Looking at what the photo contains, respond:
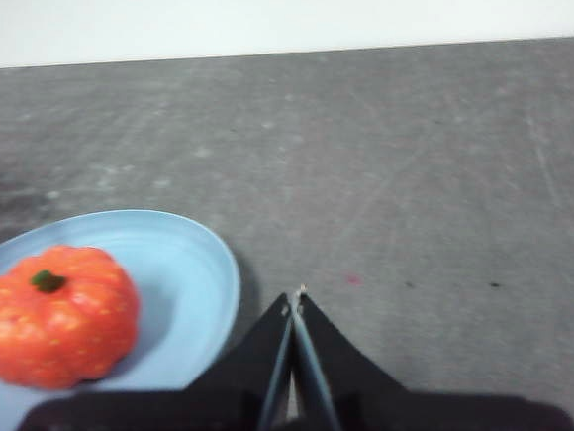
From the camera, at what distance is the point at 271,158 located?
17.55 inches

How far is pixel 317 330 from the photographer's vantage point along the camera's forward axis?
10.3 centimetres

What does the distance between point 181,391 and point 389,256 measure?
0.271 m

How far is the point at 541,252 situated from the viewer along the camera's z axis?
0.303 meters

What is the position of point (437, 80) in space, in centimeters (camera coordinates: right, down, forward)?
(19.3, -17.2, 57.1)

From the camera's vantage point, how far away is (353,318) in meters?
0.272

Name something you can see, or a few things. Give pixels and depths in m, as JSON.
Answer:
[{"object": "pumpkin", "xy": [57, 314], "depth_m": 0.223}]

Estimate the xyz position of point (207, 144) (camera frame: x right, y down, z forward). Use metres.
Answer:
(-0.086, -0.077, 0.484)

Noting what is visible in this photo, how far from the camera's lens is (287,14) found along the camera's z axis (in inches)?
27.78

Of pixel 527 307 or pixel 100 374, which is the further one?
pixel 527 307

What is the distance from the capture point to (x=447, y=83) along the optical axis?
1.843 ft

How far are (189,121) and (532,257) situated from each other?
396 mm

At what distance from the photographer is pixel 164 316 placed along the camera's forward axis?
28.5cm

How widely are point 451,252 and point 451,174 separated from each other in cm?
10.3

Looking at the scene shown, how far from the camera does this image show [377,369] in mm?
87

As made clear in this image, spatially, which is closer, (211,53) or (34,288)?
(34,288)

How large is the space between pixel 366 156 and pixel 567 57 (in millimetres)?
375

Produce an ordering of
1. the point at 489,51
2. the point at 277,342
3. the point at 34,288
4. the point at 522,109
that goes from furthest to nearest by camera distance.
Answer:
1. the point at 489,51
2. the point at 522,109
3. the point at 34,288
4. the point at 277,342
